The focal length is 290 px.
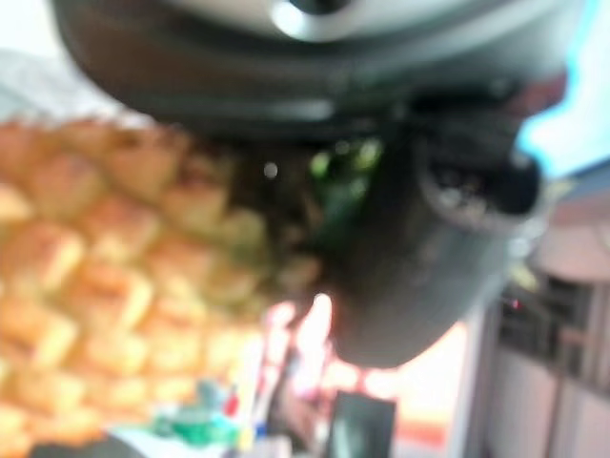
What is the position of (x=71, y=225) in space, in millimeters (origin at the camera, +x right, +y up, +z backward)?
(-54, 3, -63)

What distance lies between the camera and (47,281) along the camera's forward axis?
0.061 meters

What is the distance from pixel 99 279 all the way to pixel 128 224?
0.043 feet

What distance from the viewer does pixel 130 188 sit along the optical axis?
67mm

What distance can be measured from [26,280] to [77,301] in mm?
11

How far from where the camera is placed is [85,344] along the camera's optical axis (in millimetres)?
66

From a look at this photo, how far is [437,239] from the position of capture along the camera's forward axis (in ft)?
0.167

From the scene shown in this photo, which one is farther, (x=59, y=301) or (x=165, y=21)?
(x=59, y=301)

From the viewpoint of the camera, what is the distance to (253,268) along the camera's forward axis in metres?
0.073

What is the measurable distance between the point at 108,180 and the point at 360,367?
0.086 metres

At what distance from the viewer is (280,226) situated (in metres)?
0.077

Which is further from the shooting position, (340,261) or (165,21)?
(340,261)

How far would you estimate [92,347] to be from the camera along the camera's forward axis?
0.067m

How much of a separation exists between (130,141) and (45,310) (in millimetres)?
43

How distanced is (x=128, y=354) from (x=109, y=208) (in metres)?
0.034

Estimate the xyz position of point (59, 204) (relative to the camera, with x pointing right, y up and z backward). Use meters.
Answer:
(-0.057, 0.008, -0.063)

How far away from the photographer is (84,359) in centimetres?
6.8

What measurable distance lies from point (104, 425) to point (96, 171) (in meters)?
0.067

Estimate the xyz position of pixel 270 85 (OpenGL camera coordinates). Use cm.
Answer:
(-0.9, 2.9, -5.3)

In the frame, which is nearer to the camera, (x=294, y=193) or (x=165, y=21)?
(x=165, y=21)

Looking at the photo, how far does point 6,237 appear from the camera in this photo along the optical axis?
2.37 inches
